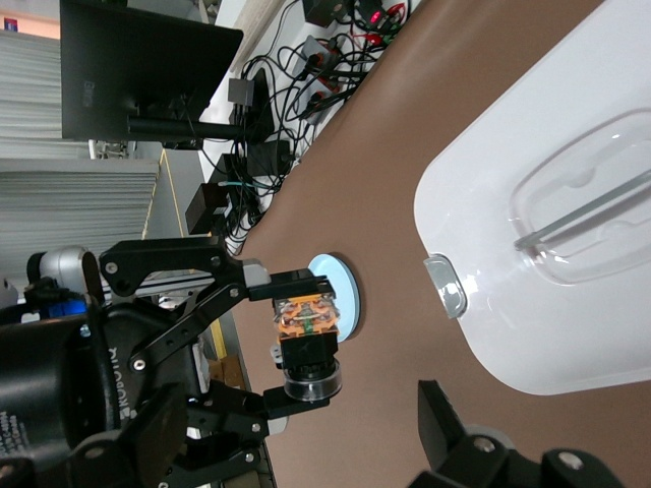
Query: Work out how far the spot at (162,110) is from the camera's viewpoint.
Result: 98.3 cm
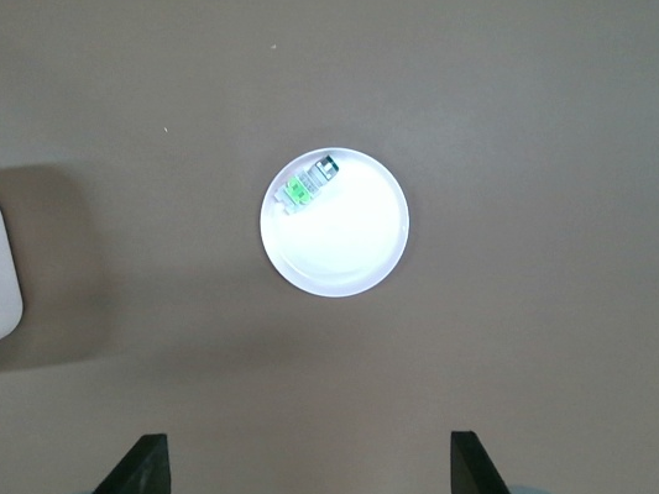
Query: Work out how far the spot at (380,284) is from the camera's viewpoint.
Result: 62.0 cm
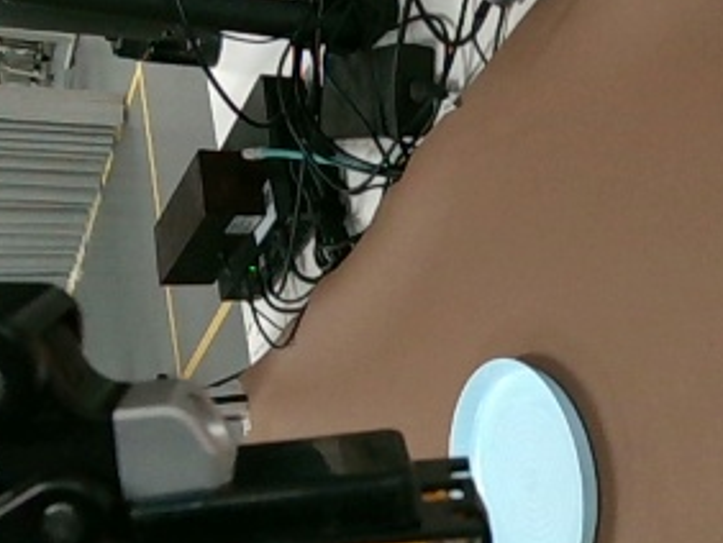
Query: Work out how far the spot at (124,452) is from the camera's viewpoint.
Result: 16.3 cm
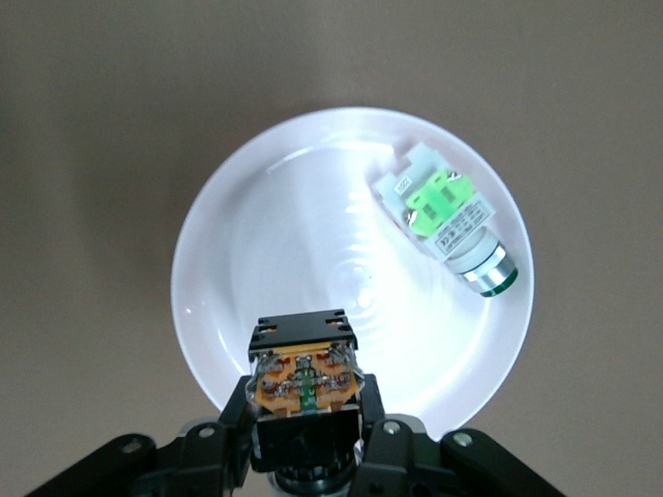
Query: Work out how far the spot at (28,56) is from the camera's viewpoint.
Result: 19.4 cm
